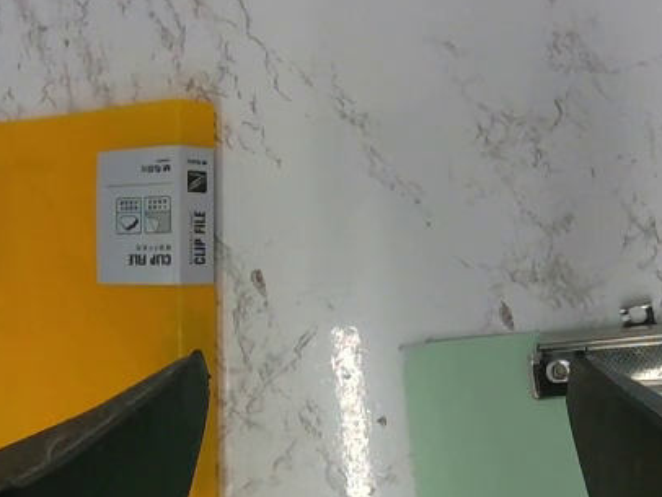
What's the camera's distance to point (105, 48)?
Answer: roughly 14.8 inches
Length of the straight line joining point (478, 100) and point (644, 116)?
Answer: roughly 2.9 inches
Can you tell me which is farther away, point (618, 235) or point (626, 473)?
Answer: point (618, 235)
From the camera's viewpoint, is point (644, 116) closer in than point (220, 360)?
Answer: yes
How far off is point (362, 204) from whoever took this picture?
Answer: roughly 12.5 inches
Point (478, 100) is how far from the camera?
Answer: roughly 11.6 inches
